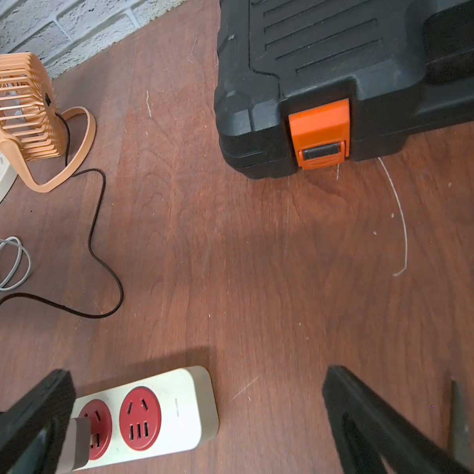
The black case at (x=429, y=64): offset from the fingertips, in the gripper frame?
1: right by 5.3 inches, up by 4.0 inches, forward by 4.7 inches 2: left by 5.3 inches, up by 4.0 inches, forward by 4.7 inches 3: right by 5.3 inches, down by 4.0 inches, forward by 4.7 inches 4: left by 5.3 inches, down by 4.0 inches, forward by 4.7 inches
1: right by 5.3 inches, up by 4.0 inches, forward by 4.7 inches
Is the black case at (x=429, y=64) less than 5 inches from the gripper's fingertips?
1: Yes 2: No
2: No
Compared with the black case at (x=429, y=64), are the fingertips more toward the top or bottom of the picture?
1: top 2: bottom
2: bottom
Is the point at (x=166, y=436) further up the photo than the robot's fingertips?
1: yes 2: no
2: no
